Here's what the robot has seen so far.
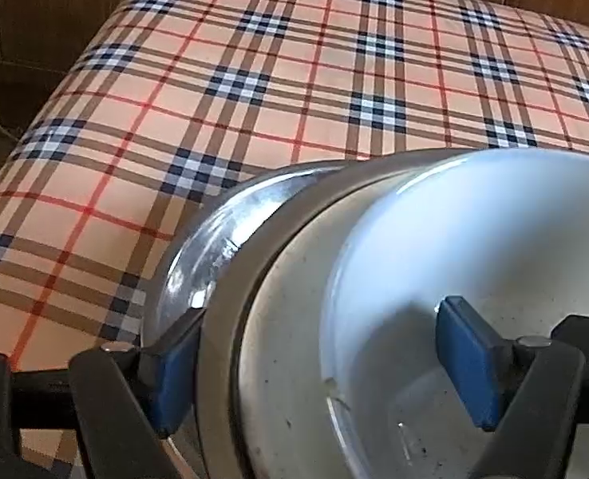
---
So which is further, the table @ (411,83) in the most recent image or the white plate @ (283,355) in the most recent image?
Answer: table
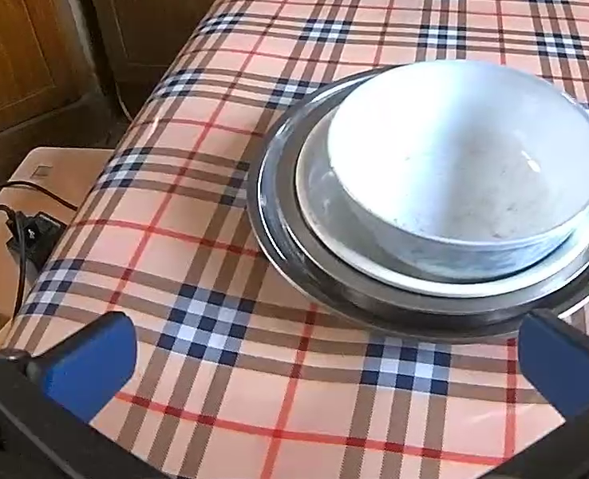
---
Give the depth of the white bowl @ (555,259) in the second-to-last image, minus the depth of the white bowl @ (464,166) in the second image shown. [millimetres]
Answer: -148
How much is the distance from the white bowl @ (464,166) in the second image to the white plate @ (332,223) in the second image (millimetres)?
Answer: 95
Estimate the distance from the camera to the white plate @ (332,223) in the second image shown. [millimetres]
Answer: 262
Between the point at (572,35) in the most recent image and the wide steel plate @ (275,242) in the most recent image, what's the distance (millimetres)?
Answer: 340
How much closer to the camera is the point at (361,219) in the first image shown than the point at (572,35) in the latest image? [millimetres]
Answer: 316
